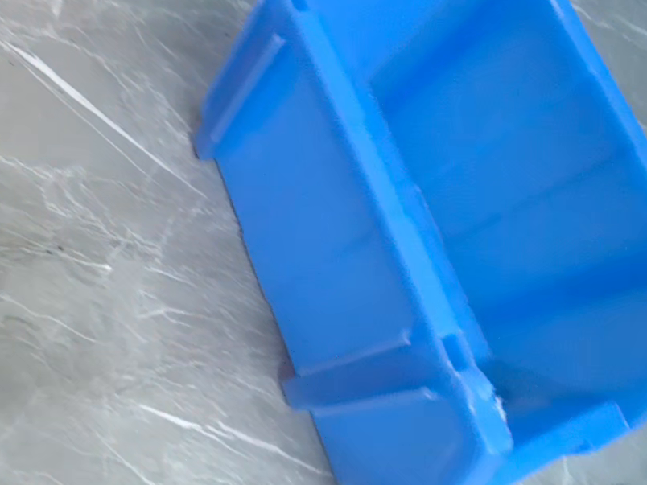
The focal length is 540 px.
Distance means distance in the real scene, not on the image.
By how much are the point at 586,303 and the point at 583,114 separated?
8.4 cm

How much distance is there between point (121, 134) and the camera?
282 millimetres

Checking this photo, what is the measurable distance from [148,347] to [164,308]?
0.069 feet

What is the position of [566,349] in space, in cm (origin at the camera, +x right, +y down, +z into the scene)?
(11.5, 5.2, 32.5)

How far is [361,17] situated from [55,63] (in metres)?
0.17

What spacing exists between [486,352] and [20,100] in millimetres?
295

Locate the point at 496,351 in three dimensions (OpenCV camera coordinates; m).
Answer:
(0.092, 0.059, 0.354)

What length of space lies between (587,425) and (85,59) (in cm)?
30.6

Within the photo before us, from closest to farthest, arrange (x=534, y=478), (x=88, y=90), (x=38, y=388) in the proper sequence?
(x=38, y=388), (x=88, y=90), (x=534, y=478)

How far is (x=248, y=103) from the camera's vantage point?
0.826 ft

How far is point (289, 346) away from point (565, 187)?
0.15m

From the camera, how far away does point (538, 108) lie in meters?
0.32

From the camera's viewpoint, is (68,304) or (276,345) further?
(276,345)

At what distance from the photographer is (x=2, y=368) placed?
0.690 ft

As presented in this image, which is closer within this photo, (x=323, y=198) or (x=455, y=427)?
(x=455, y=427)

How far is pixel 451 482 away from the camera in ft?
0.66

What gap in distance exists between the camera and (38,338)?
223mm

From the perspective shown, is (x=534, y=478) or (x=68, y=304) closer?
(x=68, y=304)

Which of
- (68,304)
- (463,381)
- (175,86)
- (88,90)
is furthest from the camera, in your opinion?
(175,86)

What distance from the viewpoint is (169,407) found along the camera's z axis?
0.25 metres

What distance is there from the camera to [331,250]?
236 mm

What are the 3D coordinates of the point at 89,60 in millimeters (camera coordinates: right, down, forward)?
(-130, -97, 287)

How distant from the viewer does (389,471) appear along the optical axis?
0.23 m
